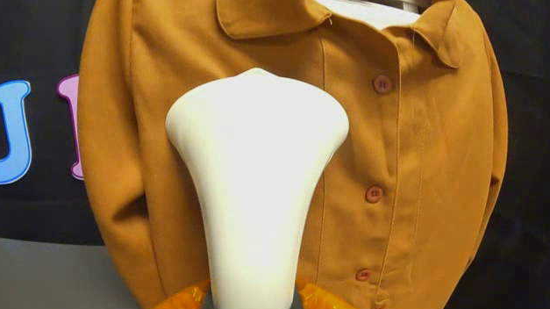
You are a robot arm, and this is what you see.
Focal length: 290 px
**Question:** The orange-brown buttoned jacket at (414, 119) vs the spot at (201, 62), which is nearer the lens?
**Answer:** spot at (201, 62)

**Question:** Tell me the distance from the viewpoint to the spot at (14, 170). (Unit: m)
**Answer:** 0.535

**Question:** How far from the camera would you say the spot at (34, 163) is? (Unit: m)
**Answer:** 0.562

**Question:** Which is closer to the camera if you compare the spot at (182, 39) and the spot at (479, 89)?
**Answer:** spot at (182, 39)

